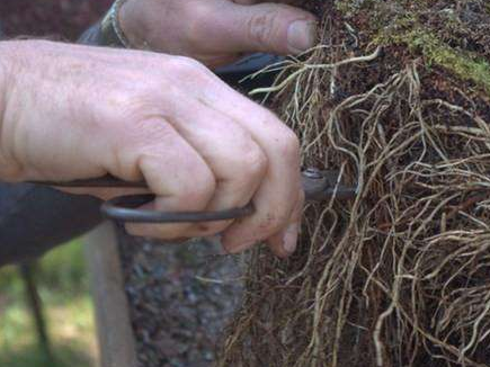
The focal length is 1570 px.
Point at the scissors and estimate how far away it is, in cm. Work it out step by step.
Pixel: (139, 215)
Endpoints: (35, 181), (355, 190)
Apparent span = √((355 − 35)² + (190 − 181)²) = 320 px
Physical span ≈ 15.7 cm
Depth = focal length × physical span / apparent span = 1570 × 15.7 / 320 = 77.0 cm
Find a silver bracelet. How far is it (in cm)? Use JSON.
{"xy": [115, 20], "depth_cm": 111.3}
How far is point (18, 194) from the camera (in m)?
1.174
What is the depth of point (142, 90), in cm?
76.3
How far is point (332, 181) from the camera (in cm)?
84.2
